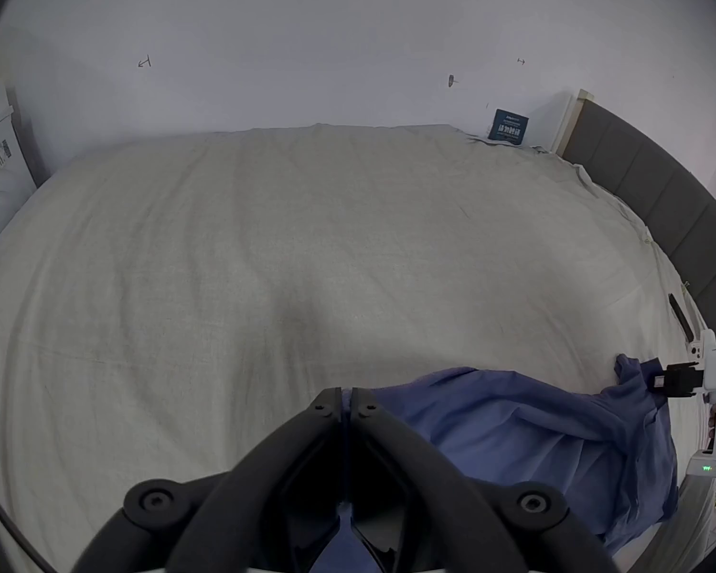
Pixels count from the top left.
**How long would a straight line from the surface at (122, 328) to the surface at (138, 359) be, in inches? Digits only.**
2.1

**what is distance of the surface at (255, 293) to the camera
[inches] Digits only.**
11.8

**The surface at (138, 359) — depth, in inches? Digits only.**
8.8

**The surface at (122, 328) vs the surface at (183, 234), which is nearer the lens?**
surface at (122, 328)

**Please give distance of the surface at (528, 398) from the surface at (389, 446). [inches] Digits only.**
9.3

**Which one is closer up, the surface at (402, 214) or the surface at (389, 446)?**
surface at (389, 446)

